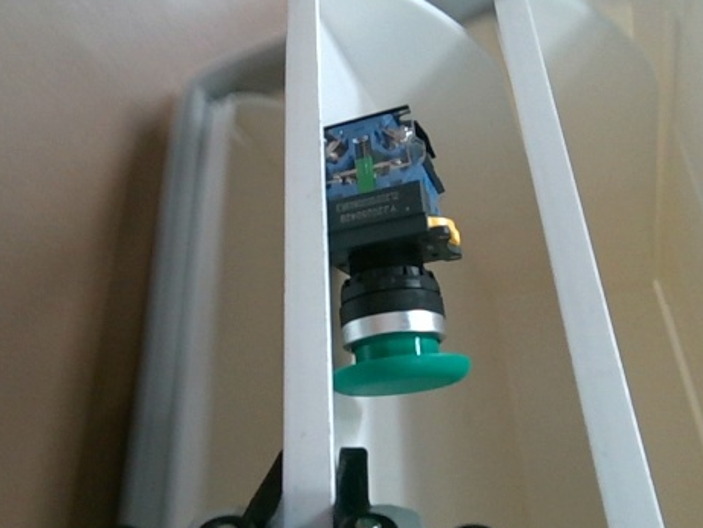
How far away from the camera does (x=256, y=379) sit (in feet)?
0.781

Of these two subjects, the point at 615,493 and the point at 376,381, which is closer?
the point at 615,493

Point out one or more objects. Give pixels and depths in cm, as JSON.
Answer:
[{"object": "button", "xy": [388, 285], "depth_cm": 17.0}]

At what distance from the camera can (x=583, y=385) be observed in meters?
0.155

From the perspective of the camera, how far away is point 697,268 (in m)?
0.306

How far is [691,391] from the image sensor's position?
0.407 meters

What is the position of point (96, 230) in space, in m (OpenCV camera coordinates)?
(-0.091, -0.012, 0.210)

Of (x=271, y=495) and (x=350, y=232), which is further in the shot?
(x=350, y=232)

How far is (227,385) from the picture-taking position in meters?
0.223

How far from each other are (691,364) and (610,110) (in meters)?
0.220

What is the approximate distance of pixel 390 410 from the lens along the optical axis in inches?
8.98

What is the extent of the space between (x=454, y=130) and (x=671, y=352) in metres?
0.277

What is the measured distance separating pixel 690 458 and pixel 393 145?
346 millimetres

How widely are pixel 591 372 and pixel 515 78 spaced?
0.106 meters

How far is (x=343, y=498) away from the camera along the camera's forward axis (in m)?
0.133

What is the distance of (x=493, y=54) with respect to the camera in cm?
23.8

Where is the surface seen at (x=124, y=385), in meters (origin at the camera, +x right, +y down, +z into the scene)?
(-0.080, 0.043, 0.208)
